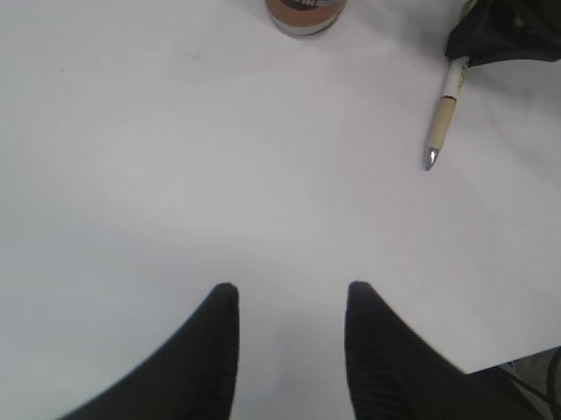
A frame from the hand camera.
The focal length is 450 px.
Q: What is the distance between the camera and the pen at column 443, row 116?
A) 32 cm
B) 65 cm
A: A) 32 cm
Q: What's the distance from my viewpoint to the surface at column 286, row 56?
A) 71 cm
B) 32 cm
C) 7 cm
D) 15 cm
A: B) 32 cm
Q: What's the depth of the surface at column 14, row 176 in this frame?
A) 30 cm
B) 63 cm
A: A) 30 cm
